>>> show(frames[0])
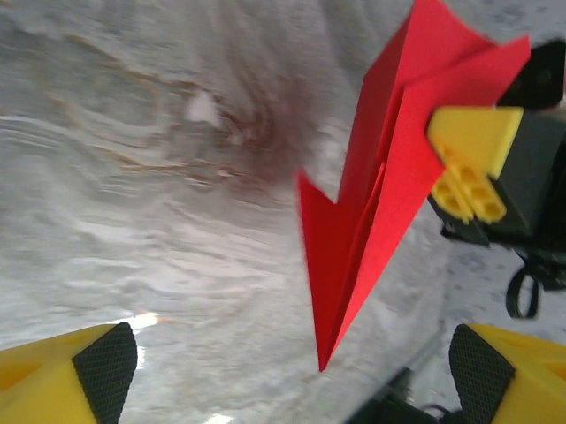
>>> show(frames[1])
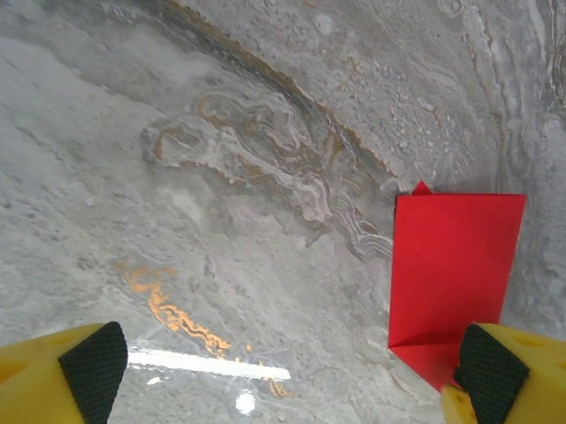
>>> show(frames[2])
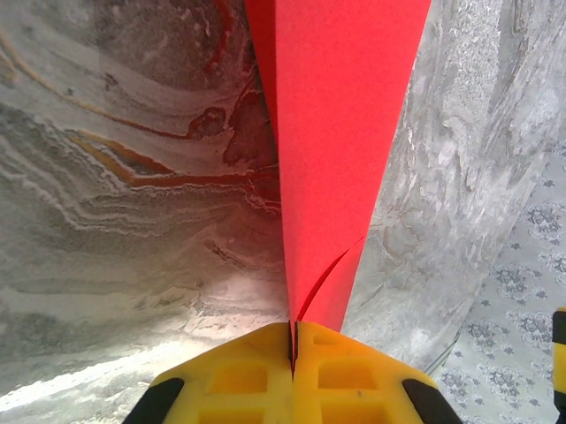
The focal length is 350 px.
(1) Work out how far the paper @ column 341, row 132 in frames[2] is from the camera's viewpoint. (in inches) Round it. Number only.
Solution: 4
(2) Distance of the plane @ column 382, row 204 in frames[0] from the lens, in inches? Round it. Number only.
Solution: 6
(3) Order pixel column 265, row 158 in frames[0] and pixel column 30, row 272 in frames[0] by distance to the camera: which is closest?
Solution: pixel column 30, row 272 in frames[0]
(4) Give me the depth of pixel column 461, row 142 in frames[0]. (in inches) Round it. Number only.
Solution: 6
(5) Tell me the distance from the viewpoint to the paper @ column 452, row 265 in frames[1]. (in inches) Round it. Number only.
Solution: 9
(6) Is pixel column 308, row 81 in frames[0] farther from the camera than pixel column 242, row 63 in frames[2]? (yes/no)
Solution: yes
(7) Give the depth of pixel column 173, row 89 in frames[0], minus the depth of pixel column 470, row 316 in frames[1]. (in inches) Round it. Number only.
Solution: -3
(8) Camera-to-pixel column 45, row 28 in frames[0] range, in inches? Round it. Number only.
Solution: 5
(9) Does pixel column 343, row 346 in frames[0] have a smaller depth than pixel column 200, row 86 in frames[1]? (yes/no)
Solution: no
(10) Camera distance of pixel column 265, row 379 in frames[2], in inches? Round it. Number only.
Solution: 3
